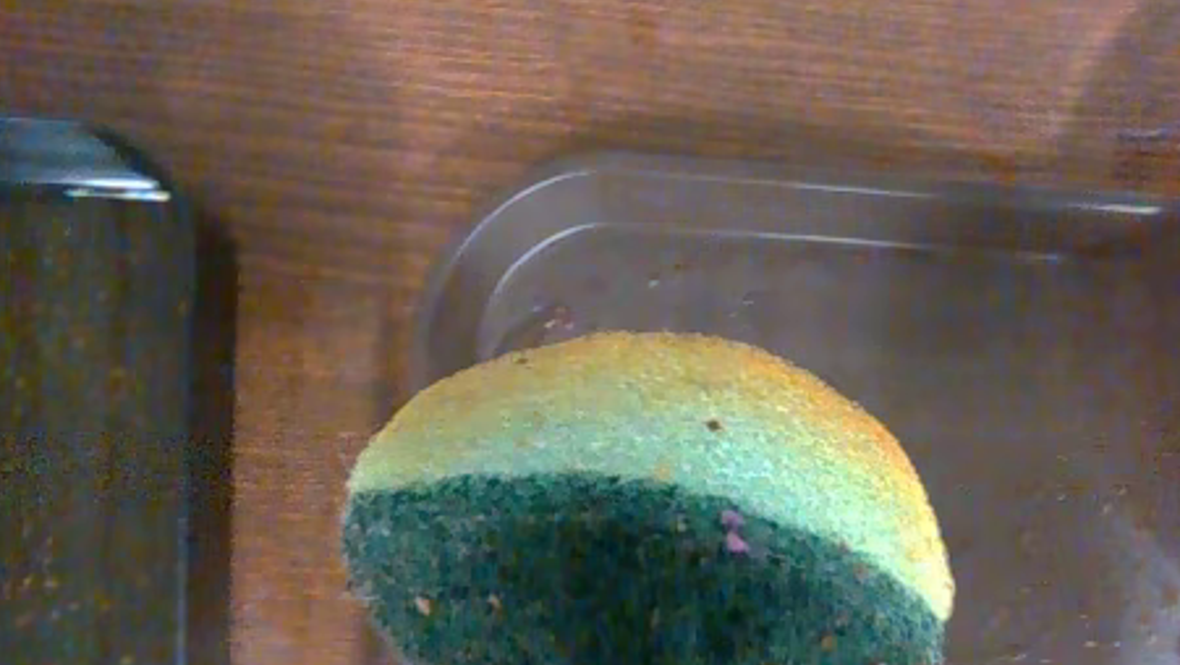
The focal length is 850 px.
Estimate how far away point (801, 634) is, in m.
0.078
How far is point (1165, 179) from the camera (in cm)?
23.1
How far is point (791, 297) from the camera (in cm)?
22.4
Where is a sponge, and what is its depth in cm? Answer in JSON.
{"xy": [639, 558], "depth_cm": 7.2}
